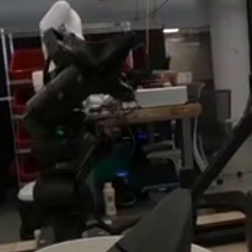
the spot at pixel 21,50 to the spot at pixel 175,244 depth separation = 4.57 m
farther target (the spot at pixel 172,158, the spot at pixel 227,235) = the spot at pixel 172,158
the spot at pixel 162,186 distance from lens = 3.35 m
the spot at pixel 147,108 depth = 2.66 m
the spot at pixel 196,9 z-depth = 5.20 m
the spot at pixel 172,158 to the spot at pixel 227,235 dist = 2.52 m
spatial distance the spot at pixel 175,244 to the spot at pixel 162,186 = 3.32 m
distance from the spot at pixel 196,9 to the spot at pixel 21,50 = 2.01 m
